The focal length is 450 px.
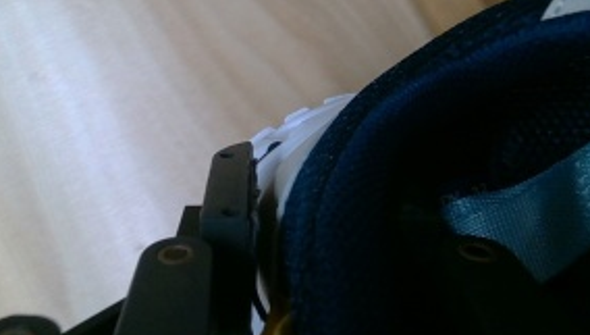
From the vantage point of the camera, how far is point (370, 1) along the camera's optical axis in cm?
18.8

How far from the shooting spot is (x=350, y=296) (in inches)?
2.61

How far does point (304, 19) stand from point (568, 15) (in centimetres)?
12.5

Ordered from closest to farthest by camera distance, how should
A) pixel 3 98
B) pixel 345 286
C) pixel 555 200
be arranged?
1. pixel 345 286
2. pixel 555 200
3. pixel 3 98

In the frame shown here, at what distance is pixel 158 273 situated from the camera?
0.065 metres

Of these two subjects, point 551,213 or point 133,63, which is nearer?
point 551,213

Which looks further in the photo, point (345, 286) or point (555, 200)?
point (555, 200)

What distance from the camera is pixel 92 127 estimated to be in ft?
0.588

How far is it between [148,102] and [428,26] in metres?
0.120

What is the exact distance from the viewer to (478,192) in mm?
95

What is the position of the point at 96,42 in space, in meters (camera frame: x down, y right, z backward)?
(-0.052, -0.083, -0.180)

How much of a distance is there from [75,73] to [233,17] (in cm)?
6.9

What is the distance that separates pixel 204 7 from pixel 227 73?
3.0 centimetres

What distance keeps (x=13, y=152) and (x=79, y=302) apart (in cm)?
6.7

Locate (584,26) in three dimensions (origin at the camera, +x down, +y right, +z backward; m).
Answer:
(-0.022, 0.045, -0.072)

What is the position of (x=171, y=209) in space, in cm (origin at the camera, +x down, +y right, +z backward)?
(1.7, -5.0, -18.1)

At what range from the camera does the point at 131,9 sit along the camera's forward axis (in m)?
0.181

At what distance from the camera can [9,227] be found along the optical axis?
0.579 ft

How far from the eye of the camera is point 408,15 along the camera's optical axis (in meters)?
0.189

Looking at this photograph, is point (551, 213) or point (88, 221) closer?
point (551, 213)

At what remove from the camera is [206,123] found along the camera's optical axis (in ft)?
0.599

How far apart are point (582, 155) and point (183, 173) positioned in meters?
0.136

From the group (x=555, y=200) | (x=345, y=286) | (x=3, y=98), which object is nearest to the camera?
(x=345, y=286)
